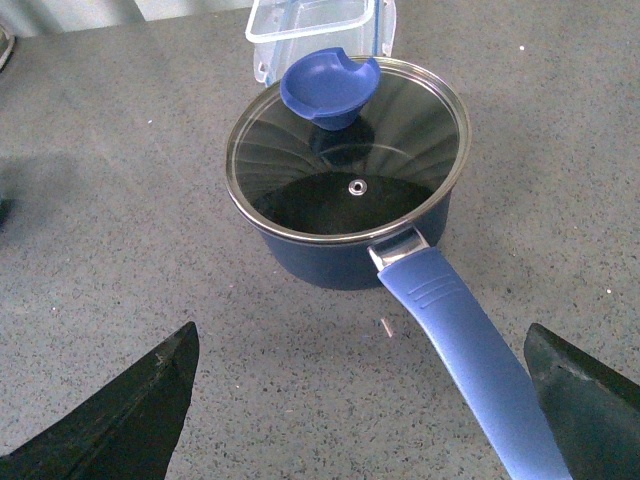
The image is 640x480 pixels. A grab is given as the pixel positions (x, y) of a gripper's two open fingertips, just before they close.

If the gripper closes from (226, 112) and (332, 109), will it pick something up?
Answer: No

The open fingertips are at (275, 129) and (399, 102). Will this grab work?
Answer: Yes

